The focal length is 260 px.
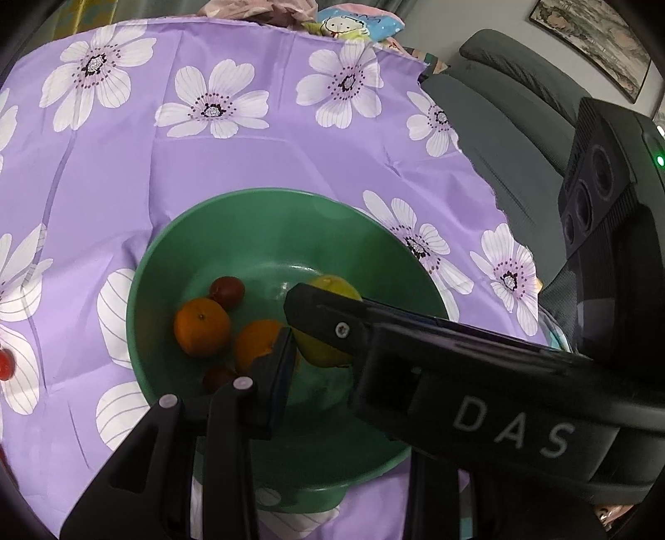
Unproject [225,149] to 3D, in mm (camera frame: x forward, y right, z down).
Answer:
(322, -160, -181)

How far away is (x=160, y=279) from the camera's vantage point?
130 mm

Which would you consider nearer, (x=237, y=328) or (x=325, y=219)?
(x=237, y=328)

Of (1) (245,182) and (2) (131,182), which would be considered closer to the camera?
(2) (131,182)

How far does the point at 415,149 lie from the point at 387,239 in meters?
0.470

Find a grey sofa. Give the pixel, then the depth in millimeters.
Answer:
(511, 137), 503 millimeters

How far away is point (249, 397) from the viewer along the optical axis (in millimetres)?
68

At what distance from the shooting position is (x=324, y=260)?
0.236 m

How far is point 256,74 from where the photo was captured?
0.390 metres

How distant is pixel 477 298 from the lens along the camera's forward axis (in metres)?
0.362

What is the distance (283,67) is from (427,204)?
0.438 meters

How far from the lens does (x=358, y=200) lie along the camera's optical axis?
0.379 metres

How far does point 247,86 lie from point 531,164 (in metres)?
0.714

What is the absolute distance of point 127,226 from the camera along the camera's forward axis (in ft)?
0.580

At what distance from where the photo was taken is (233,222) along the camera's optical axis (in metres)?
0.181

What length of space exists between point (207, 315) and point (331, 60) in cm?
56.8

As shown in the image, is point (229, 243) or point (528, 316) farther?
point (528, 316)

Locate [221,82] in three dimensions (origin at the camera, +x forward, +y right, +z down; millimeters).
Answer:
(371, -225, -380)
